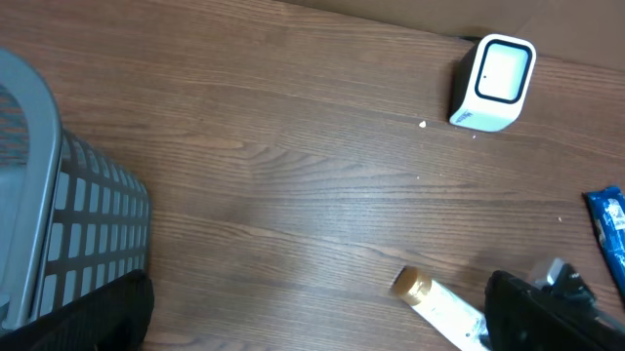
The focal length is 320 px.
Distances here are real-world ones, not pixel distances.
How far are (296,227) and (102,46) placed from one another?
0.42 m

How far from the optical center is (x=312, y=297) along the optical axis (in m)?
0.46

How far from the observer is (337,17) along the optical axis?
0.54m

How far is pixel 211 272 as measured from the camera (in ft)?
1.49

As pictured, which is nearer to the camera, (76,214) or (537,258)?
(76,214)

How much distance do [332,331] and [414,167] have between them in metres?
0.28

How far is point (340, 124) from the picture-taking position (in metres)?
0.51

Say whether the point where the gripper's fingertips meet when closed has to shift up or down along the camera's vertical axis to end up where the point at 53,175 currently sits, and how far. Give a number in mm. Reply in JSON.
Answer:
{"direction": "up", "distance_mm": 35}

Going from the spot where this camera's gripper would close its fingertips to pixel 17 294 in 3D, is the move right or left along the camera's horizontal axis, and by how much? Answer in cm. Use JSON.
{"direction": "left", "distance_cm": 16.1}

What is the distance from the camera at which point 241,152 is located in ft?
1.59

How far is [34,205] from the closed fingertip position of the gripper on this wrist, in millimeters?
184

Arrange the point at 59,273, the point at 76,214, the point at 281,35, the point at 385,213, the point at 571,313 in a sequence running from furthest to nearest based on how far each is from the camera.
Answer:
the point at 281,35 → the point at 385,213 → the point at 76,214 → the point at 59,273 → the point at 571,313

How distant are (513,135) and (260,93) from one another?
0.42 meters

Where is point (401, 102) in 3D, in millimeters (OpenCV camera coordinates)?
(144, -122, 521)

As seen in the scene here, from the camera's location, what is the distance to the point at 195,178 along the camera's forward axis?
1.553 ft

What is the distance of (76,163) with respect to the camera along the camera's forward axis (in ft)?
0.80

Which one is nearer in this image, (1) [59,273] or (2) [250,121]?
(1) [59,273]

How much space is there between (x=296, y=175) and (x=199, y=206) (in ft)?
0.49

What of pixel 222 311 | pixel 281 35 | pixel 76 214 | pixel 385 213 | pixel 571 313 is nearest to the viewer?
pixel 571 313

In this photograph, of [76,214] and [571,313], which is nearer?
[571,313]

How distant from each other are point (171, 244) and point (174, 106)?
209mm

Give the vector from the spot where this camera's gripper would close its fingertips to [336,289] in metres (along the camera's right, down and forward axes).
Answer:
(0.034, 0.131, 0.368)

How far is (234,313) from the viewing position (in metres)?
0.45

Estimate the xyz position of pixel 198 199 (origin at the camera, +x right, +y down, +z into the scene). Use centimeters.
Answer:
(-17.1, 3.3, 46.9)

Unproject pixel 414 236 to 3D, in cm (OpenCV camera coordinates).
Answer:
(15.4, 9.1, 48.6)

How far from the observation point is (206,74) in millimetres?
502

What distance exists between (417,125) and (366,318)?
0.31m
